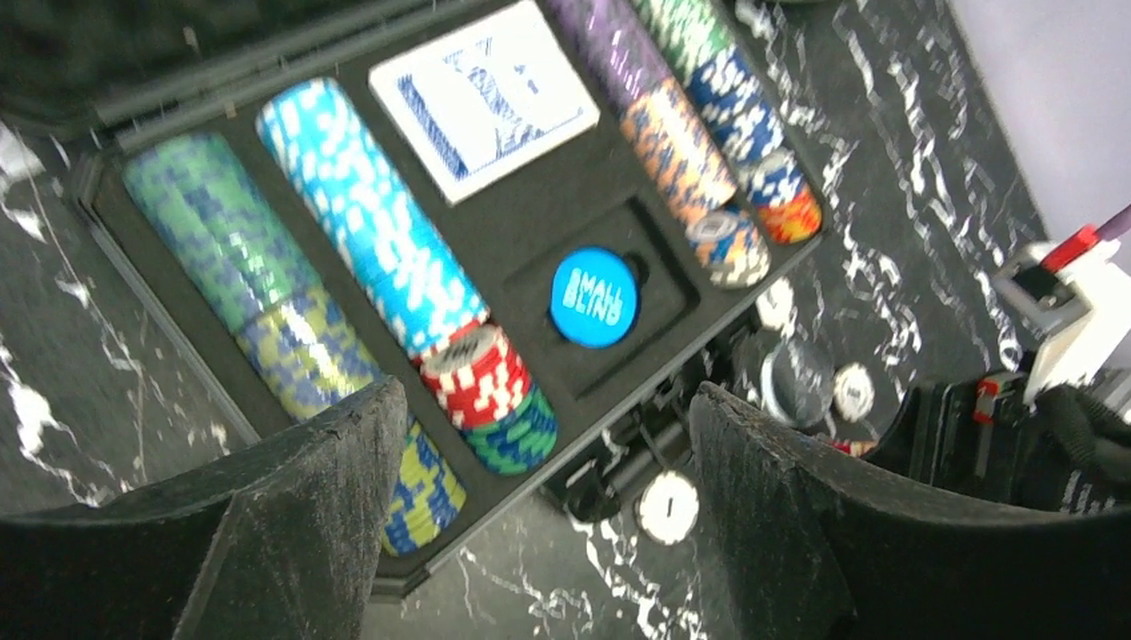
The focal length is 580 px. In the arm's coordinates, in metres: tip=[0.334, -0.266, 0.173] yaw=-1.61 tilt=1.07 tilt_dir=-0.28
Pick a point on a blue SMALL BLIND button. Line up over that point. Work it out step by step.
Blue SMALL BLIND button: pixel (595, 299)
Where the gripper would land: (453, 400)
Gap right in the picture: about 0.078 m
Gap up in the picture: about 0.053 m
Picture right, in the arm's axes = (cos(yaw), sin(yaw)) = (cos(-1.61), sin(-1.61)) = (-0.039, -0.999)
Picture up, in the arm's axes = (-sin(yaw), cos(yaw)) = (0.999, -0.039)
Move = gap right * picture right + gap up * picture up = 0.078 * (-0.039, -0.999) + 0.053 * (0.999, -0.039) = (0.050, -0.080) m
New position = tip + move = (0.334, -0.266) + (0.050, -0.080) = (0.384, -0.346) m
Length of the move = sqrt(0.050^2 + (-0.080)^2) = 0.094 m
Lined up before moving (within 0.02 m)? 0.094 >= 0.02, so no
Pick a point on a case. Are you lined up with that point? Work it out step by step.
Case: pixel (127, 72)
Where the gripper would land: (453, 400)
Gap right in the picture: about -0.128 m
Gap up in the picture: about 0.125 m
Picture right, in the arm's axes = (cos(yaw), sin(yaw)) = (cos(-1.61), sin(-1.61)) = (-0.039, -0.999)
Picture up, in the arm's axes = (-sin(yaw), cos(yaw)) = (0.999, -0.039)
Move = gap right * picture right + gap up * picture up = -0.128 * (-0.039, -0.999) + 0.125 * (0.999, -0.039) = (0.130, 0.123) m
New position = tip + move = (0.334, -0.266) + (0.130, 0.123) = (0.464, -0.143) m
Length of the move = sqrt(0.130^2 + 0.123^2) = 0.179 m
Lined up (within 0.02 m)? 0.179 >= 0.02, so no
